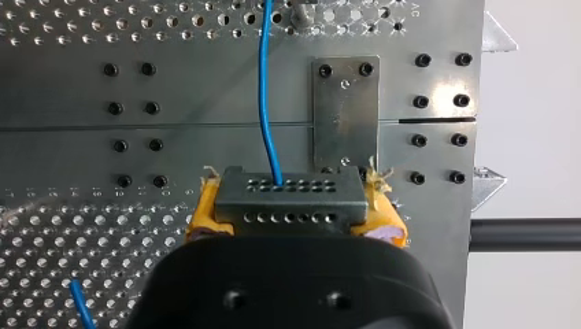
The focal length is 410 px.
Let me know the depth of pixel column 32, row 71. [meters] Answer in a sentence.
From the lens, pixel column 32, row 71 is about 0.336 meters away.
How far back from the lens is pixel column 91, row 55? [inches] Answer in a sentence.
Pixel column 91, row 55 lies at roughly 13.0 inches from the camera.
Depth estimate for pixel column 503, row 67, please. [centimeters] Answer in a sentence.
The estimated depth of pixel column 503, row 67 from the camera is 35.0 centimeters.
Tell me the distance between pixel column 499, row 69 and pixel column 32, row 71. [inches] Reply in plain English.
Straight-line distance, pixel column 499, row 69 to pixel column 32, row 71: 15.2 inches.
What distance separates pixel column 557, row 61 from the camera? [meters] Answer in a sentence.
Pixel column 557, row 61 lies at roughly 0.348 meters from the camera.
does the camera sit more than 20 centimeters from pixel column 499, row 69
yes
